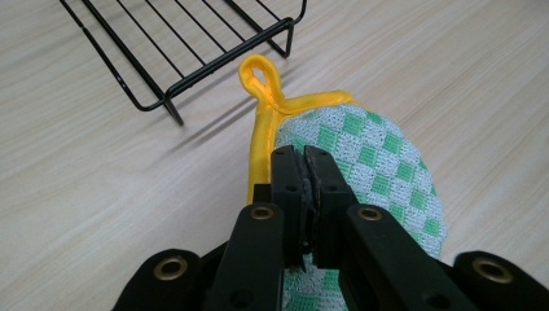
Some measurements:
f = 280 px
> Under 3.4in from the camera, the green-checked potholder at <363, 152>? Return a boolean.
false
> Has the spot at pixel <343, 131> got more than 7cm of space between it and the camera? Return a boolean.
true
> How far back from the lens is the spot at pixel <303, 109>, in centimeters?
16.1cm
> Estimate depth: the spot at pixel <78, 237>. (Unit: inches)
7.2in
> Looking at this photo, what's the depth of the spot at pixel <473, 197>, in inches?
8.1in
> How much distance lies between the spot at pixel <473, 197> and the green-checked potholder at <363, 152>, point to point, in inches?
4.9in
